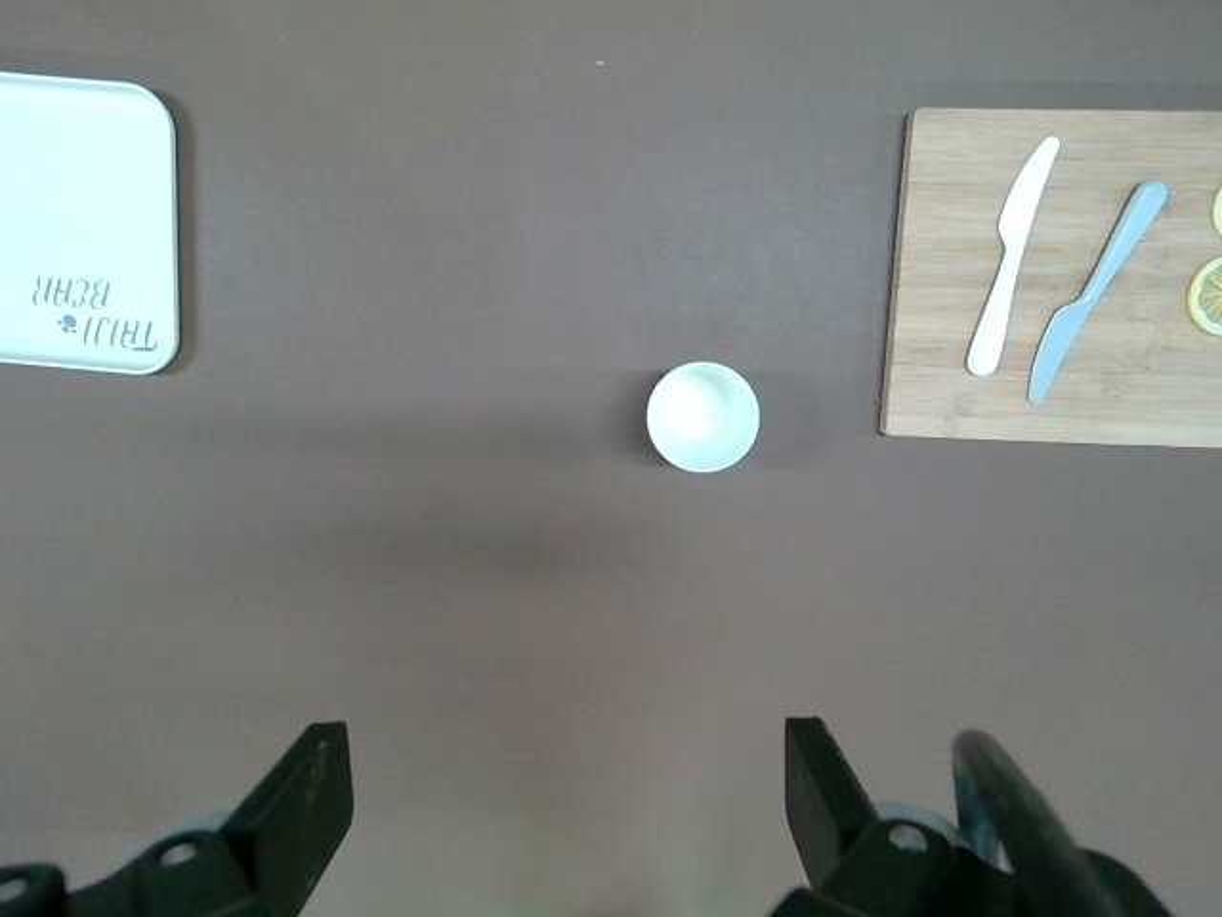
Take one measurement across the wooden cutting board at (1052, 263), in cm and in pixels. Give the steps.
Real span ~ 24.1 cm
Edges: (1050, 442), (1054, 111)
Span in pixels = sqrt((1054 - 1050)**2 + (442 - 111)**2) = 331 px
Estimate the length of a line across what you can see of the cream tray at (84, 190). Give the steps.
Real span ~ 22.1 cm
Edges: (90, 81), (90, 369)
Span in pixels = 369 - 81 = 288 px
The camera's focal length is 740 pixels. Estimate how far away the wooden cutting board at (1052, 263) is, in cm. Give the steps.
Depth = focal length * real span / span in pixels = 740 * 24.1 / 331 = 53.9 cm
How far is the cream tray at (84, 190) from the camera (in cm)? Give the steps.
Depth = focal length * real span / span in pixels = 740 * 22.1 / 288 = 56.8 cm
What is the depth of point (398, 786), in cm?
65.6
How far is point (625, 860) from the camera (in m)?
0.658
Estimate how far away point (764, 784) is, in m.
0.639
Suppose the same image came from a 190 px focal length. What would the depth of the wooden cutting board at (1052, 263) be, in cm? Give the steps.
Depth = focal length * real span / span in pixels = 190 * 24.1 / 331 = 13.8 cm
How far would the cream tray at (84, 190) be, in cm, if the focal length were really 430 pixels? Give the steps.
Depth = focal length * real span / span in pixels = 430 * 22.1 / 288 = 33.0 cm
